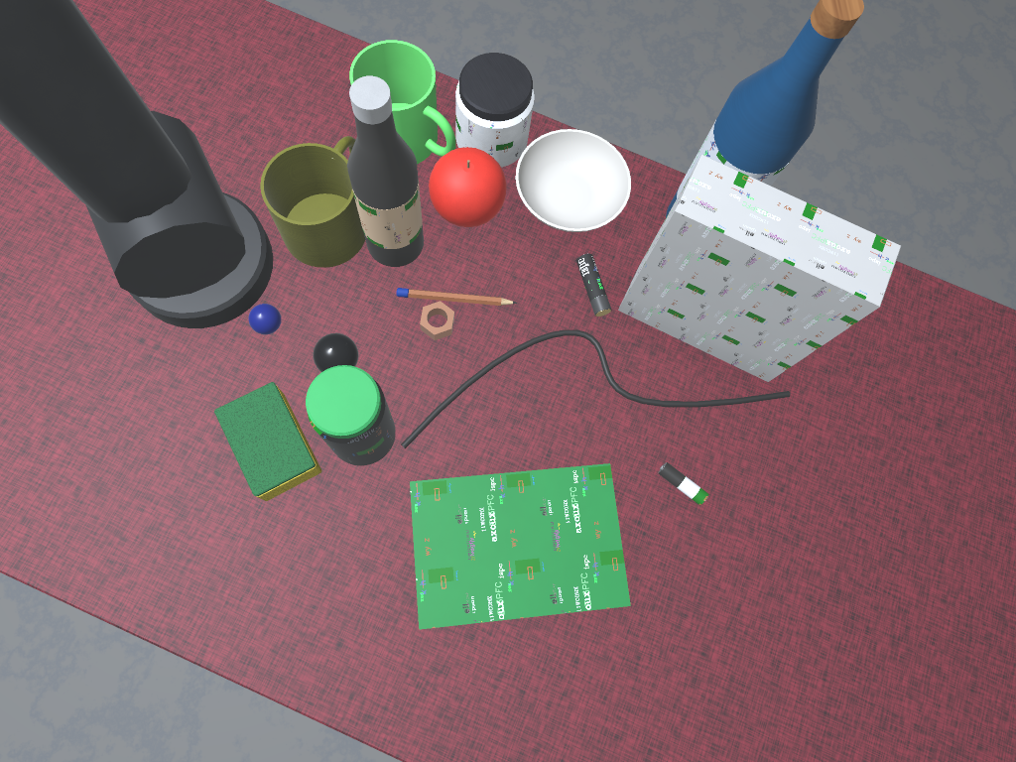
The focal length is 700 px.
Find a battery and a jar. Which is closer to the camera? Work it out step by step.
Battery: pixel (683, 483), depth ≈ 67.4 cm
Jar: pixel (350, 415), depth ≈ 55.3 cm
Compare the depths: 55.3 < 67.4
Closer to the camera: jar
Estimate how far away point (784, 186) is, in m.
1.801
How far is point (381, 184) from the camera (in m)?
0.592
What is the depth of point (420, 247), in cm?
72.9
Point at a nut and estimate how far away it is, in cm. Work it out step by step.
Position in the image: (432, 312)
Opposite edges: (434, 339), (440, 301)
Apparent size = √((440 − 434)² + (339 − 301)²) = 38 px
Real size ≈ 4.0 cm
Distance = focal length × real size / apparent size = 700 × 4.0 / 38 = 73.7 cm
